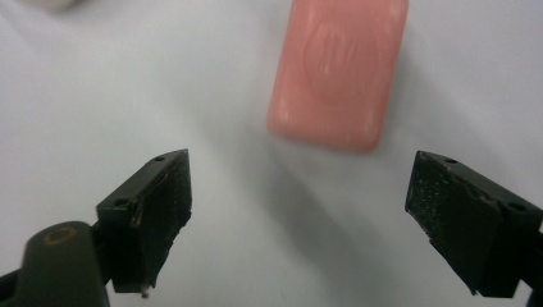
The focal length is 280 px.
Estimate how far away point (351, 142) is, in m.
0.124
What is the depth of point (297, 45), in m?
0.124
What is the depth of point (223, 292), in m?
0.152
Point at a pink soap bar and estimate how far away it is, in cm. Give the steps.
Pixel: (342, 45)
Endpoints: (282, 55), (392, 78)
Apparent span = sqrt((392 - 282)^2 + (78 - 55)^2) = 112 px
True span: about 5.0 cm
Distance = focal length * true span / apparent span = 280 * 5.0 / 112 = 12.5 cm
